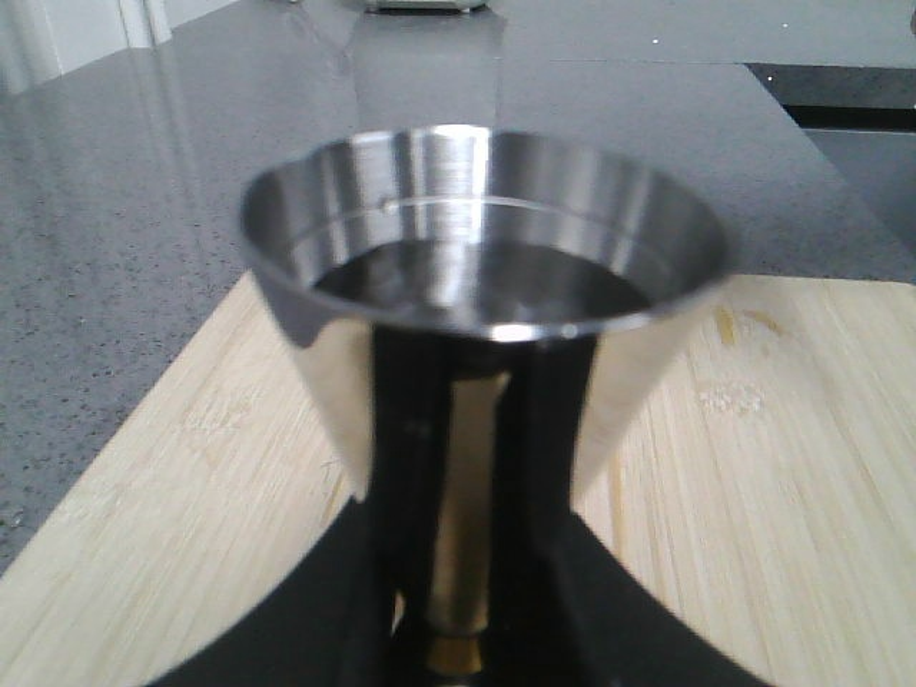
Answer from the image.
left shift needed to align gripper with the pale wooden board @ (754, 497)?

no

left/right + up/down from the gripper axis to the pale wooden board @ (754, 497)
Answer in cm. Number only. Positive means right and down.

8.1, 4.1

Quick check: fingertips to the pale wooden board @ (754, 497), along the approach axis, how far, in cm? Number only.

6.3

